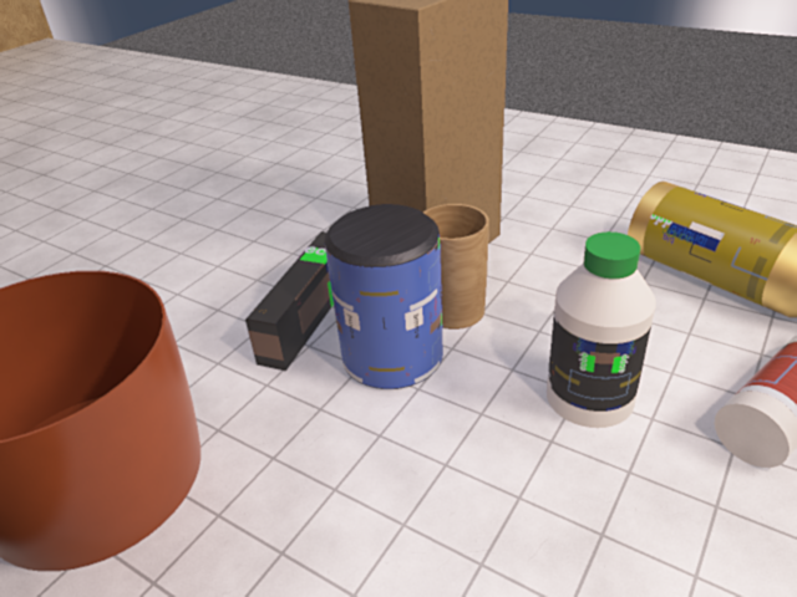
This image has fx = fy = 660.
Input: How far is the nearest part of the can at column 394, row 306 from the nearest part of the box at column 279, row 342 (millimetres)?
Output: 33
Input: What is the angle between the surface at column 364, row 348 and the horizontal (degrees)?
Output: 90
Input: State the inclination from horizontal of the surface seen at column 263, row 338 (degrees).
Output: 90
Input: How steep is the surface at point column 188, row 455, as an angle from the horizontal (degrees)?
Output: 84
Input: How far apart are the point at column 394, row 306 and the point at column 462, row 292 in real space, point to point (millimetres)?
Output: 90
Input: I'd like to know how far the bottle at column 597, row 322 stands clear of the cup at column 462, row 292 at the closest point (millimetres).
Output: 77
